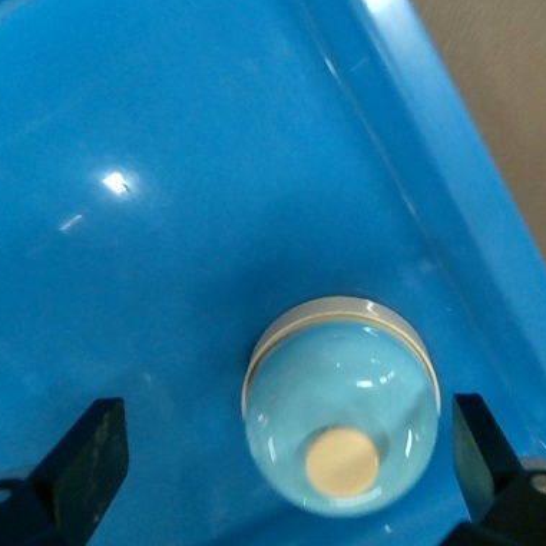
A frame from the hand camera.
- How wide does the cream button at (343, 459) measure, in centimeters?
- 2.0 centimeters
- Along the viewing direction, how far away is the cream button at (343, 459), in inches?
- 5.9 inches
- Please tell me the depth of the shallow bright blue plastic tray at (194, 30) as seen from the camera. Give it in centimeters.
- 16.8 centimeters
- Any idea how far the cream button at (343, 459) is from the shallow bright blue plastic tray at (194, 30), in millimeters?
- 131 millimeters
